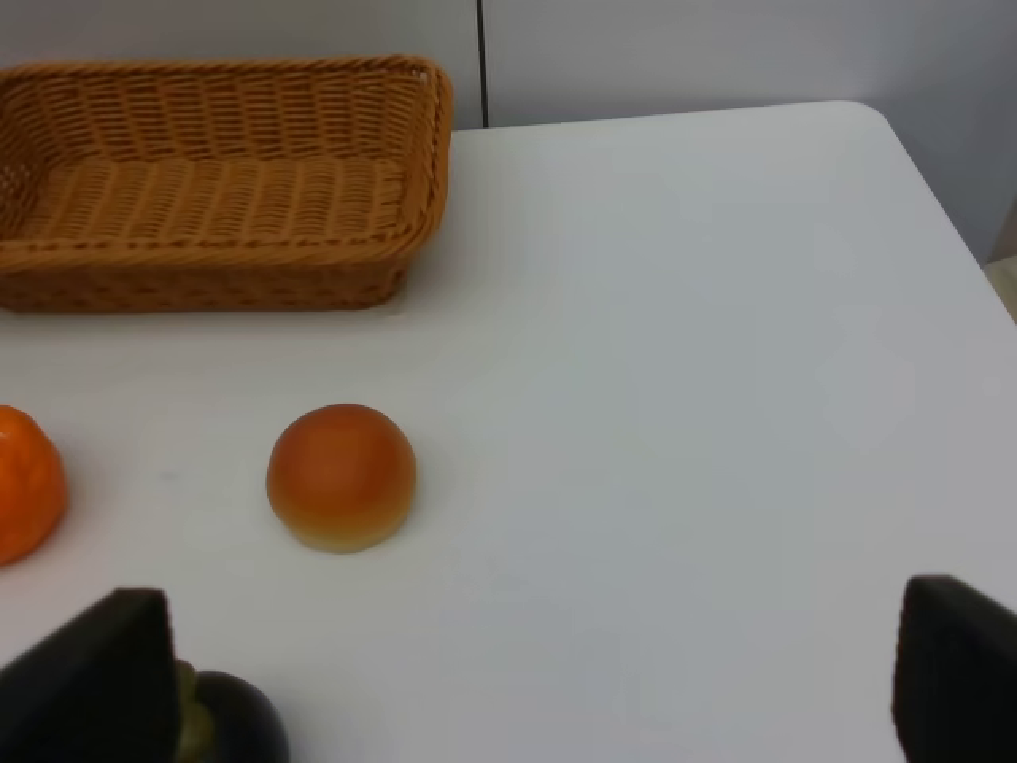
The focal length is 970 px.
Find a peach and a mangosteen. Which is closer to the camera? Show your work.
Peach: at (339, 476), depth ≈ 41.2 cm
Mangosteen: at (229, 724), depth ≈ 33.9 cm
Depths: 33.9 < 41.2
Closer to the camera: mangosteen
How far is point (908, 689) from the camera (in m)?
0.12
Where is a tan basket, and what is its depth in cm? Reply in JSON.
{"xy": [223, 286], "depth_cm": 52.5}
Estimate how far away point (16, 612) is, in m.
0.42
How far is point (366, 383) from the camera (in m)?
0.51
